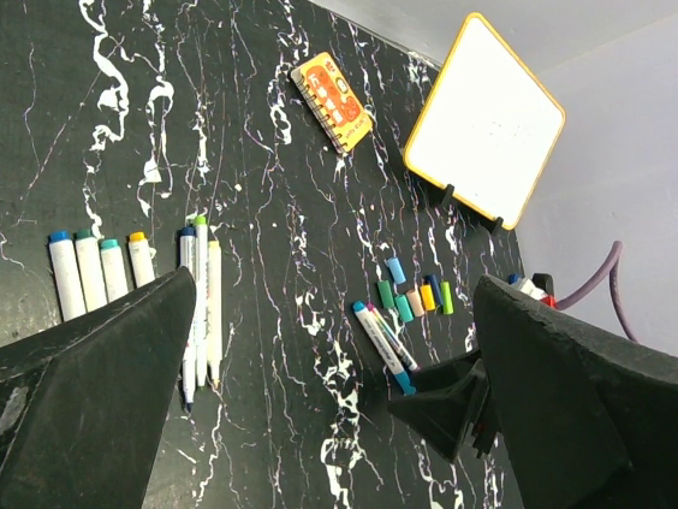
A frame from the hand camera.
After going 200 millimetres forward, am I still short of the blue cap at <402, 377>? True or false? False
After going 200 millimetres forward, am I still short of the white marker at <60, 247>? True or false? False
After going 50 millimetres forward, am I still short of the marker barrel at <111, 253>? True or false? True
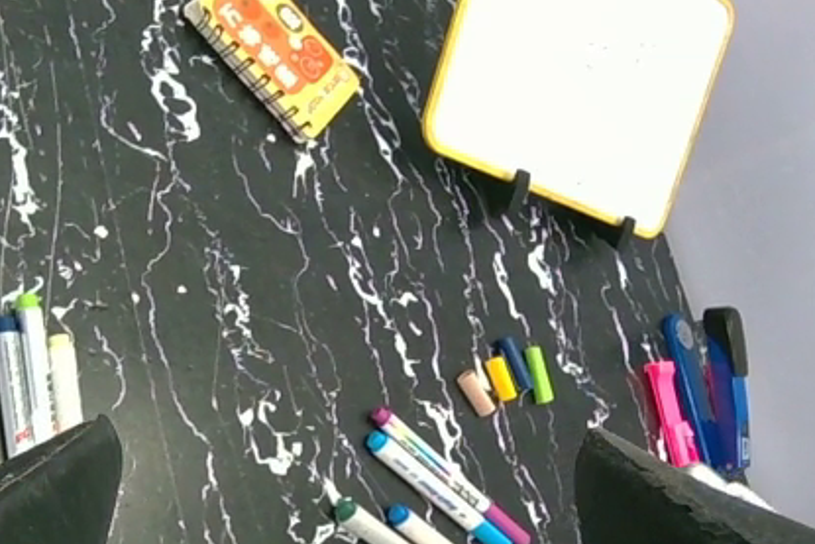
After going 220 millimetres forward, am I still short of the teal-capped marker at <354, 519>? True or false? False
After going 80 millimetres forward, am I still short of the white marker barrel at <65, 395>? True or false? True
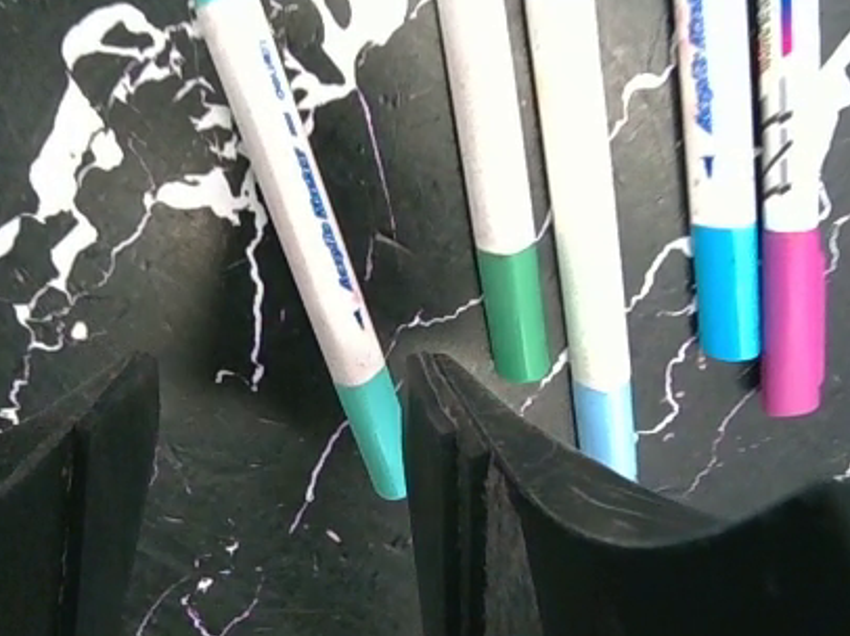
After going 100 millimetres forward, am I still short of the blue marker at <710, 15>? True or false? False
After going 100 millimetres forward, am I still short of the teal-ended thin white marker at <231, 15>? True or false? False
